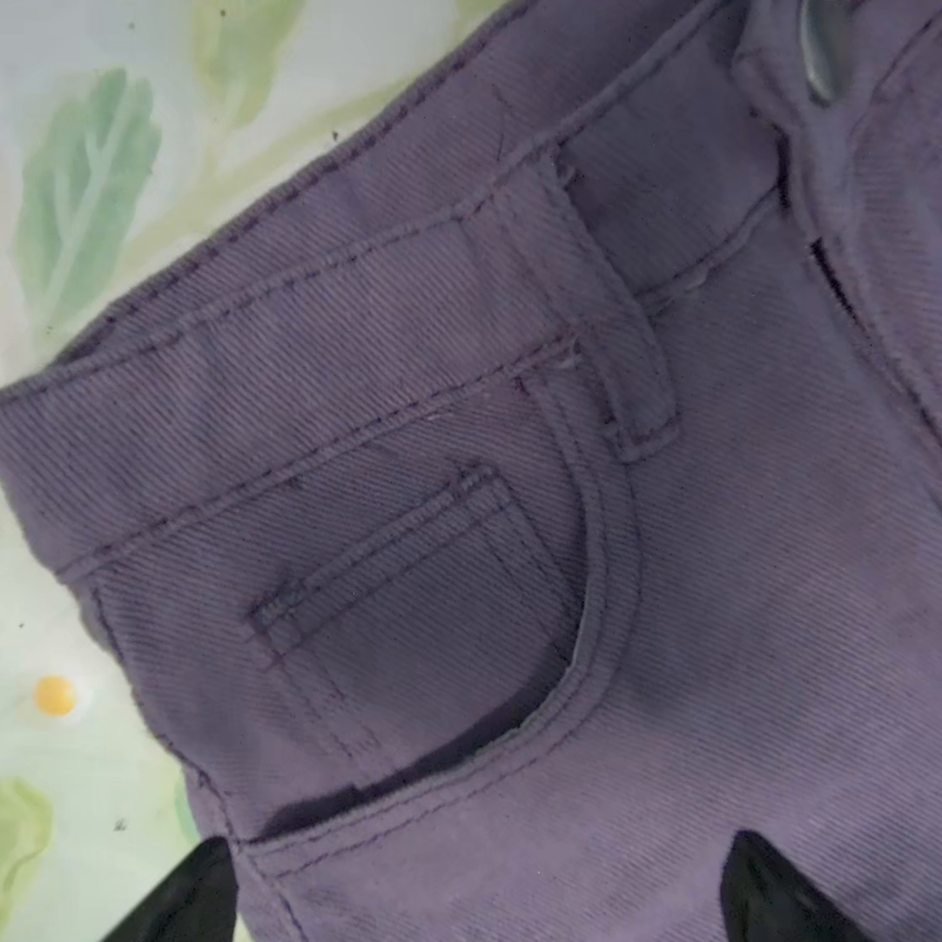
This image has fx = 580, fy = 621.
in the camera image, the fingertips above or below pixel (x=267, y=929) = Above
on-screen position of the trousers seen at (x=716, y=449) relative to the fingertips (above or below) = Above
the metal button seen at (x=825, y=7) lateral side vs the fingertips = Right
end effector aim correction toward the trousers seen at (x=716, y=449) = Right 4.5 centimetres and up 4.4 centimetres
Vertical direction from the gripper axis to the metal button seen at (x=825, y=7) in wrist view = Up
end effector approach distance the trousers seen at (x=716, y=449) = 4.3 centimetres
